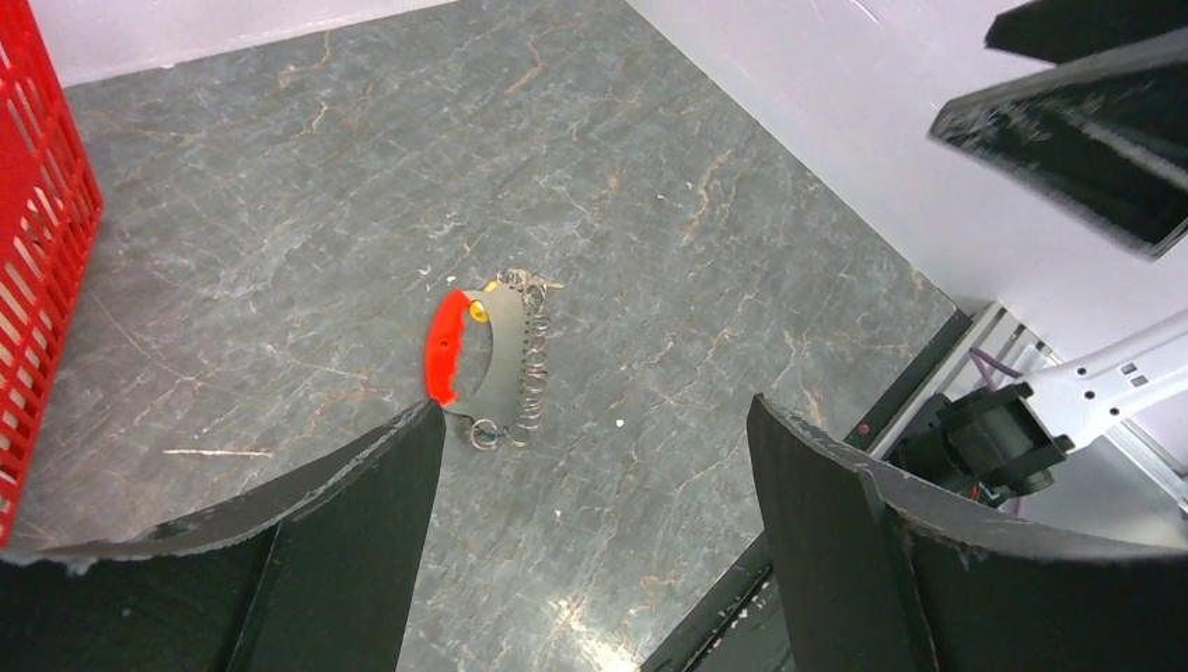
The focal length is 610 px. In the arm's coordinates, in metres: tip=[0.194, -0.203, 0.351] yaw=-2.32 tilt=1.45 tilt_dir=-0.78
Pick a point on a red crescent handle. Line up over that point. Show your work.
Red crescent handle: at (443, 346)
Where the gripper would land: (473, 614)
Offset right in the picture ≈ -0.050 m
Offset up in the picture ≈ 0.209 m
Picture right, in the arm's axes = (cos(yaw), sin(yaw)) = (cos(-2.32), sin(-2.32)) = (-0.681, -0.732)
Picture up, in the arm's axes = (-sin(yaw), cos(yaw)) = (0.732, -0.681)
Move = offset right × picture right + offset up × picture up = -0.050 × (-0.681, -0.732) + 0.209 × (0.732, -0.681) = (0.187, -0.106) m
Target = tip + move = (0.194, -0.203) + (0.187, -0.106) = (0.381, -0.309) m
Length of the move = √(0.187² + (-0.106)²) = 0.215 m
Lined up to begin with (within 0.02 m)? 0.215 ≥ 0.02, so no
